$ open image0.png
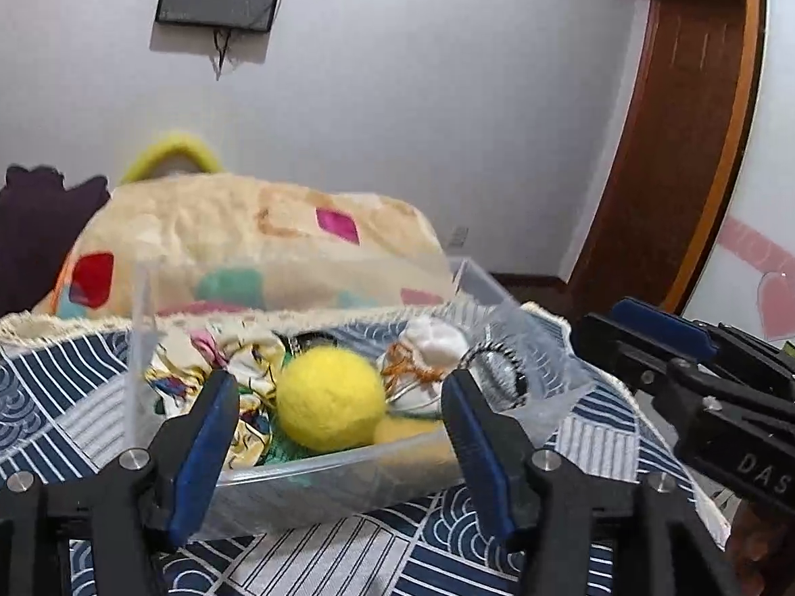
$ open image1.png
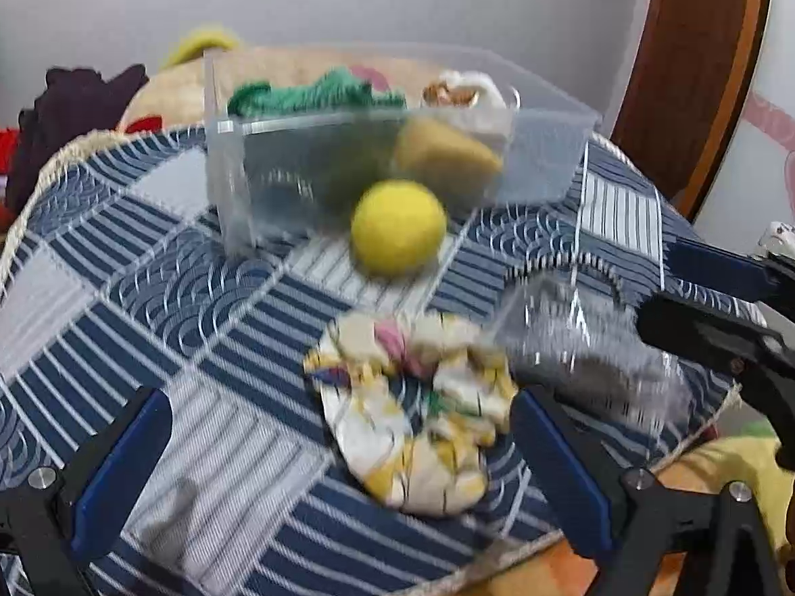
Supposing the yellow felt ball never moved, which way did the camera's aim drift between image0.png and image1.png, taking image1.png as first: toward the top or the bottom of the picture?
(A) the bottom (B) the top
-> (B)
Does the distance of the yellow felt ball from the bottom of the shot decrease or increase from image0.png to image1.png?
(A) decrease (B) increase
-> (B)
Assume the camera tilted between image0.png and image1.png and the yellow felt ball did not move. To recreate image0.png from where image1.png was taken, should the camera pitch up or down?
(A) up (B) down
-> (A)
